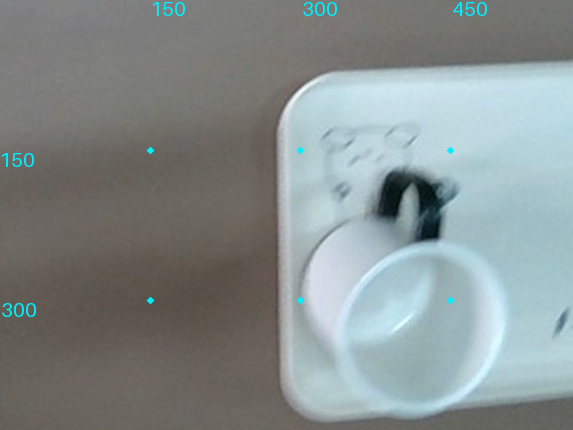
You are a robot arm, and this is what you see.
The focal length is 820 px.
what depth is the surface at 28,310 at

From where the picture was taken, the surface at 28,310 is about 48.2cm away.

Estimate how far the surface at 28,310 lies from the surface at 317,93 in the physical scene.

As the crow flies, the surface at 317,93 to the surface at 28,310 is 21.8cm.

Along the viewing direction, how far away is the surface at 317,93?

From the lens, the surface at 317,93 is about 49.7cm away.

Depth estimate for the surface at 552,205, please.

The camera depth at the surface at 552,205 is 55.6cm.

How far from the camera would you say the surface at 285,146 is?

The image puts the surface at 285,146 at a depth of 49.7cm.

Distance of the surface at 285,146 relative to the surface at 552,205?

distance from the surface at 552,205 to the surface at 285,146 is roughly 18.5cm

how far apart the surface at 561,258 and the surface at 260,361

The vector from the surface at 561,258 to the surface at 260,361 has a length of 21.1cm.

